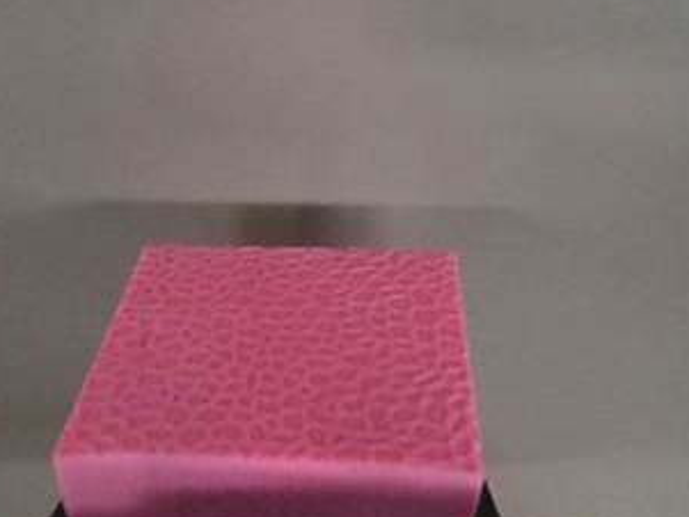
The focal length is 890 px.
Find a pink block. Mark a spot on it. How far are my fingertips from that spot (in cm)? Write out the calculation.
Where the fingertips would meet: pixel (286, 472), depth ≈ 16.4 cm
Pink block: pixel (271, 449), depth ≈ 11.2 cm
Forward = object depth - fingertip depth = 11.2 - 16.4 = -5.2 cm
Right of the fingertips ≈ 0.1 cm
Down from the fingertips ≈ -2.2 cm
Distance = √(forward² + right² + down²) = √((-5.2)² + 0.1² + (-2.2)²) = 5.6 cm
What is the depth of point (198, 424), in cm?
11.6
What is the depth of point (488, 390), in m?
0.226
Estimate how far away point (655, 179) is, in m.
0.201
